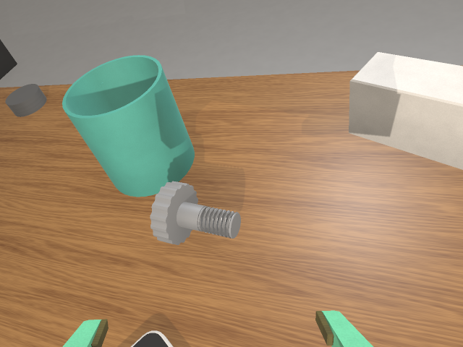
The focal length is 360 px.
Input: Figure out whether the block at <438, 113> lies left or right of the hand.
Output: right
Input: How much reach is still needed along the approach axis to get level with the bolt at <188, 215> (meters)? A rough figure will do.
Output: roughly 0.13 m
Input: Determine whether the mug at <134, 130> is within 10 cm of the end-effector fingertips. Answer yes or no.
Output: no
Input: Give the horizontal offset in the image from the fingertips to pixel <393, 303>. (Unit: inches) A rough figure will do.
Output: right: 4 in
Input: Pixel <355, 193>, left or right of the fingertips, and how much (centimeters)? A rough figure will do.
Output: right: 12 cm
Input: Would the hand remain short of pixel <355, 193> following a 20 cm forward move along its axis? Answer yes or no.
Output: no
